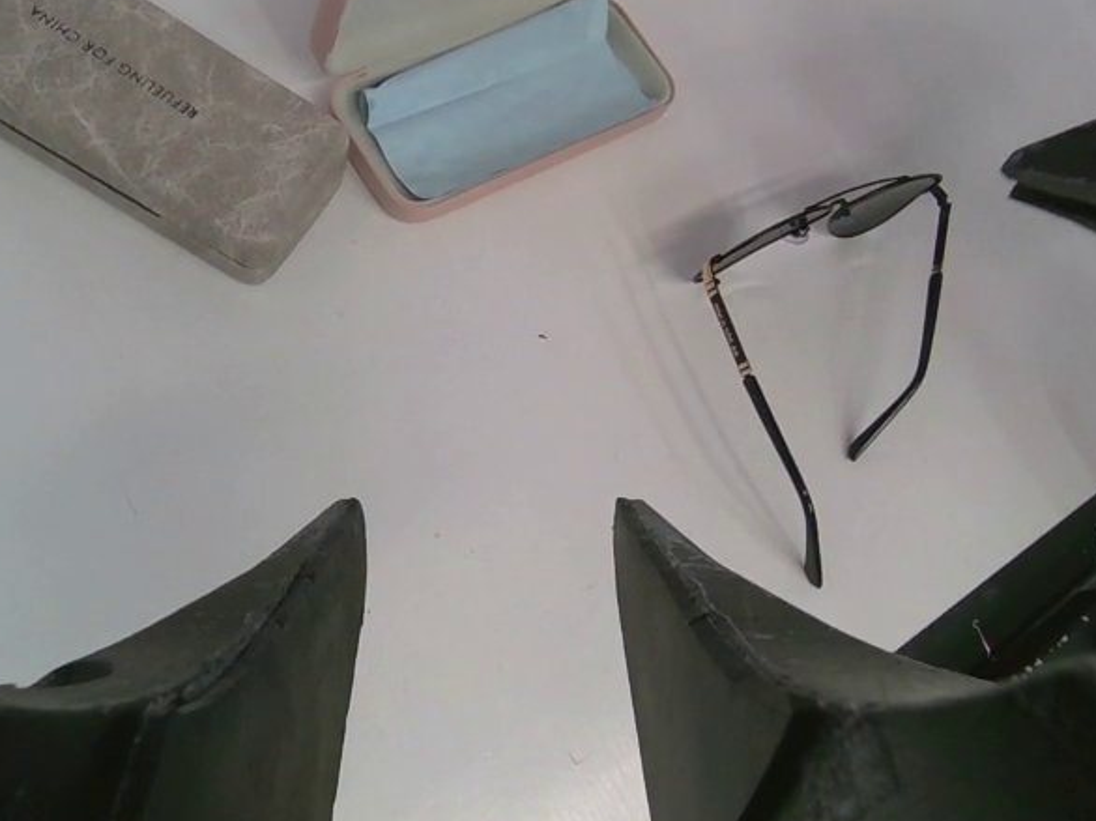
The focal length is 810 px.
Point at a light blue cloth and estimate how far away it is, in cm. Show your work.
Location: (507, 100)
Edges: (477, 39), (530, 161)
Size in pixels = sqrt((530 - 477)^2 + (161 - 39)^2) = 133 px
True size ≈ 5.8 cm
Distance = focal length * true size / size in pixels = 810 * 5.8 / 133 = 35.3 cm
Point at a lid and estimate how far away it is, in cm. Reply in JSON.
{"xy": [397, 15], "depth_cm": 30.4}
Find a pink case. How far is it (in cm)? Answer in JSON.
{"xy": [502, 6], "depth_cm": 34.2}
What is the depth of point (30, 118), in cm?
27.3
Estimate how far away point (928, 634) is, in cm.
36.0
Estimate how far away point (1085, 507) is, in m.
0.412
